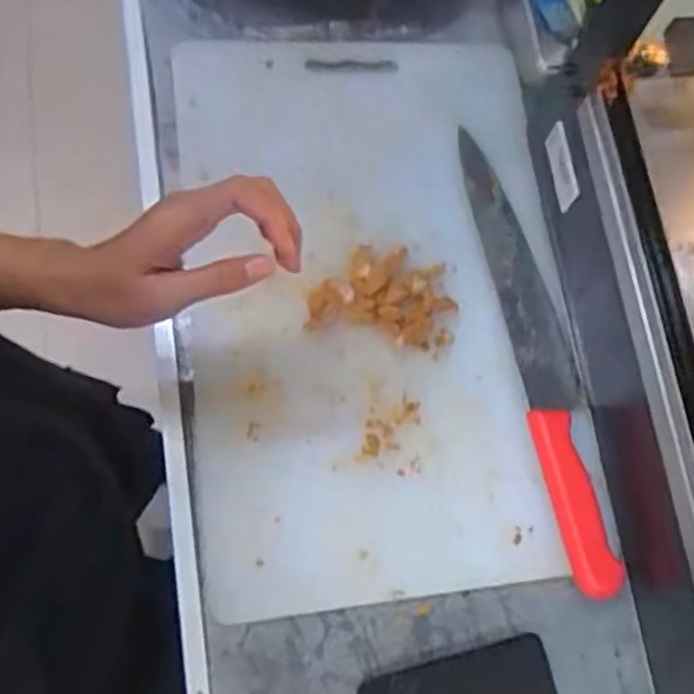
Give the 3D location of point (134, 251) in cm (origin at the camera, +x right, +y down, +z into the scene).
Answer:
(-10.5, -4.7, 39.6)

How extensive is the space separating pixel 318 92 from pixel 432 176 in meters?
0.11

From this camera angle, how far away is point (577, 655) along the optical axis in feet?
1.69

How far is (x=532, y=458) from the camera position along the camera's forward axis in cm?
54.4

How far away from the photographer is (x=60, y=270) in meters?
0.41

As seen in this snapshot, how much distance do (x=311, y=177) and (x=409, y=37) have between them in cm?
15.4

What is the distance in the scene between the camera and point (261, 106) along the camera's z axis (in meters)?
0.61

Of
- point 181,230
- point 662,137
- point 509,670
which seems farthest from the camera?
point 662,137

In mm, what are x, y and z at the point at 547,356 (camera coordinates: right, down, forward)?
(147, 7, 565)

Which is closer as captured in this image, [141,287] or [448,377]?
[141,287]

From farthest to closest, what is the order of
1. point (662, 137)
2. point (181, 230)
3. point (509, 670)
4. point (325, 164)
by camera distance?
1. point (325, 164)
2. point (662, 137)
3. point (509, 670)
4. point (181, 230)

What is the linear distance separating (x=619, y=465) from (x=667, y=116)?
257mm

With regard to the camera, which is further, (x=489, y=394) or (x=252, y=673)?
(x=489, y=394)

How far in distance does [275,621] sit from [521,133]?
420mm

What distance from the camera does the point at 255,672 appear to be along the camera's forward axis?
48.9cm

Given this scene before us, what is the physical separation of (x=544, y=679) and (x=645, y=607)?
112mm

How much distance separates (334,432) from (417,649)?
153 mm

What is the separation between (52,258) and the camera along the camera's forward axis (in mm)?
411

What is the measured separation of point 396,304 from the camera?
56.0 cm

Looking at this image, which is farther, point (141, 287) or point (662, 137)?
point (662, 137)

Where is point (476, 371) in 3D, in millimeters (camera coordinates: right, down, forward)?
(94, 18, 557)

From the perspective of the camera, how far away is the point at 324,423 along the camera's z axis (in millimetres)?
537

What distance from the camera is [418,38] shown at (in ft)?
2.13
